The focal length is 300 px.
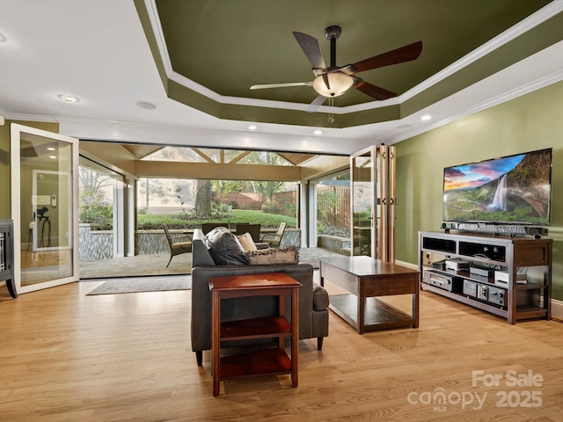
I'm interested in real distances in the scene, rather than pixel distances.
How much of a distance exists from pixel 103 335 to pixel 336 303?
2.30 metres

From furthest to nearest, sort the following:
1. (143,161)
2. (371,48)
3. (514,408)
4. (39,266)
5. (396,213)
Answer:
(143,161) > (396,213) > (39,266) > (371,48) > (514,408)

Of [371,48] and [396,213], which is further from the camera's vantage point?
[396,213]

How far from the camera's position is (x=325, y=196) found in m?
9.25

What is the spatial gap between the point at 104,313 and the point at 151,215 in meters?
5.87

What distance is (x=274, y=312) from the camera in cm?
221

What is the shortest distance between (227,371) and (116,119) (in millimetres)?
4119

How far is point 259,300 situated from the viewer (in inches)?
85.4

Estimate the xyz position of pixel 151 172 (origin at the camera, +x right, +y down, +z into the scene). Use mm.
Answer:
(-3491, -1030, 8062)

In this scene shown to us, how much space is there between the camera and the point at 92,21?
7.22 feet

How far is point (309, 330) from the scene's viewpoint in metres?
2.27

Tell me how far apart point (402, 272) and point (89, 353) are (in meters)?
2.66

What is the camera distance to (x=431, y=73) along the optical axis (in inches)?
144

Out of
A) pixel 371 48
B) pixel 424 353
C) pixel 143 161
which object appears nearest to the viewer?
pixel 424 353

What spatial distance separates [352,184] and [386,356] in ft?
12.2

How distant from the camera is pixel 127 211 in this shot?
790cm

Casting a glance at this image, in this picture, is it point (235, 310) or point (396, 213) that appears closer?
point (235, 310)

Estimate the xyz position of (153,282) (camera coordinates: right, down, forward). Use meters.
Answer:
(-1.92, 1.07, 4.49)

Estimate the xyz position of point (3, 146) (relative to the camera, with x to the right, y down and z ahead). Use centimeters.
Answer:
(-400, -93, 430)

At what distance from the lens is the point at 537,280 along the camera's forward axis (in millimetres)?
3123

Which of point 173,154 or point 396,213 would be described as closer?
point 396,213

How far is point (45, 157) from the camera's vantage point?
4.37 metres

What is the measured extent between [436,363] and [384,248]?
2862 millimetres
